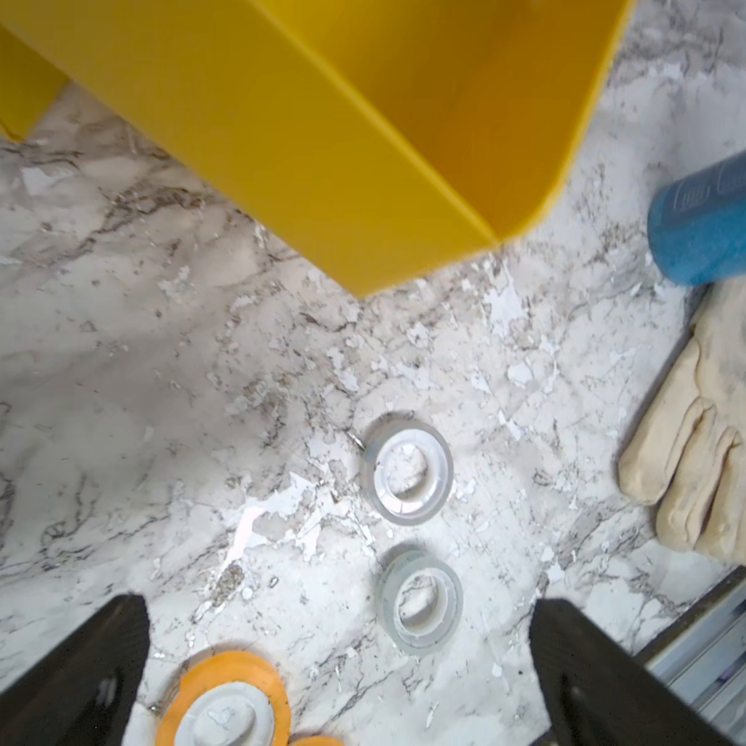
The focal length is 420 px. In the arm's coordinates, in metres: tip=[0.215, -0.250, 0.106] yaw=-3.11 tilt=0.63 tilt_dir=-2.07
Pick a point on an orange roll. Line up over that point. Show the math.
Orange roll: at (227, 704)
Spot straight below the gripper: (263, 516)
Error right in the picture ≈ -0.014 m
Error up in the picture ≈ -0.075 m
Picture right, in the arm's axes = (cos(yaw), sin(yaw)) = (cos(-3.11), sin(-3.11)) = (-1.000, -0.032)
Picture up, in the arm's axes = (-sin(yaw), cos(yaw)) = (0.032, -1.000)
Move = error right * picture right + error up * picture up = -0.014 * (-1.000, -0.032) + (-0.075) * (0.032, -1.000) = (0.012, 0.075) m
Target = tip + move = (0.215, -0.250) + (0.012, 0.075) = (0.227, -0.175) m
Length of the move = sqrt(0.012^2 + 0.075^2) = 0.076 m
Already lined up (within 0.02 m)? 0.076 >= 0.02, so no
